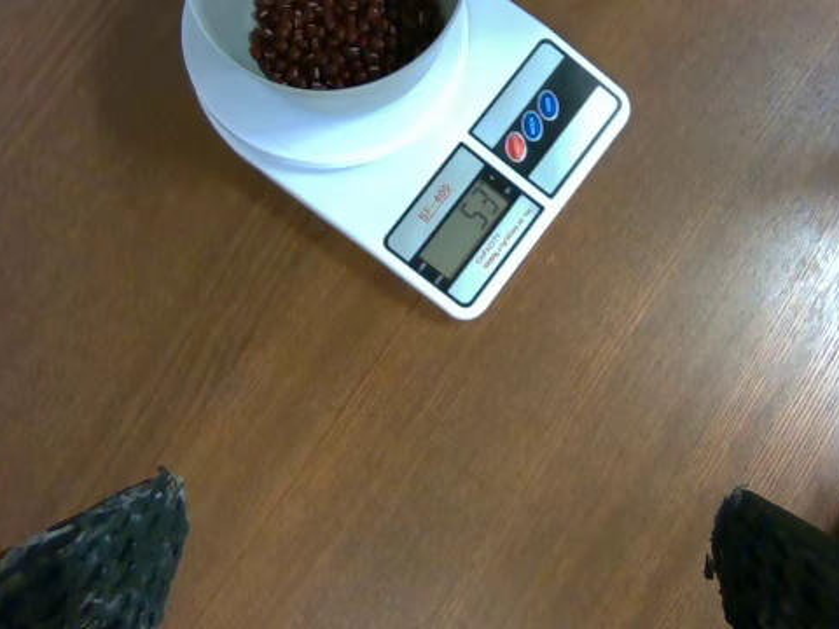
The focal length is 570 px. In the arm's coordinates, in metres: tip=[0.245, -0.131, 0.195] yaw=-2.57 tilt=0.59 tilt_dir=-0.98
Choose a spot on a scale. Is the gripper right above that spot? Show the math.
Scale: at (441, 175)
Where the gripper would land: (463, 430)
Error right in the picture ~ -0.012 m
Error up in the picture ~ 0.130 m
Picture right, in the arm's axes = (cos(yaw), sin(yaw)) = (cos(-2.57), sin(-2.57)) = (-0.841, -0.541)
Picture up, in the arm's axes = (-sin(yaw), cos(yaw)) = (0.541, -0.841)
Move = error right * picture right + error up * picture up = -0.012 * (-0.841, -0.541) + 0.130 * (0.541, -0.841) = (0.080, -0.103) m
Target = tip + move = (0.245, -0.131) + (0.080, -0.103) = (0.325, -0.234) m
Distance to move = sqrt(0.080**2 + (-0.103)**2) = 0.130 m
Lined up (within 0.02 m)? 0.130 >= 0.02, so no
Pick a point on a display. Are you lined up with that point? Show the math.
Display: at (479, 210)
Where the gripper would land: (463, 430)
Error right in the picture ~ 0.007 m
Error up in the picture ~ 0.113 m
Picture right, in the arm's axes = (cos(yaw), sin(yaw)) = (cos(-2.57), sin(-2.57)) = (-0.841, -0.541)
Picture up, in the arm's axes = (-sin(yaw), cos(yaw)) = (0.541, -0.841)
Move = error right * picture right + error up * picture up = 0.007 * (-0.841, -0.541) + 0.113 * (0.541, -0.841) = (0.055, -0.099) m
Target = tip + move = (0.245, -0.131) + (0.055, -0.099) = (0.300, -0.230) m
Distance to move = sqrt(0.055**2 + (-0.099)**2) = 0.113 m
Lined up (within 0.02 m)? 0.113 >= 0.02, so no
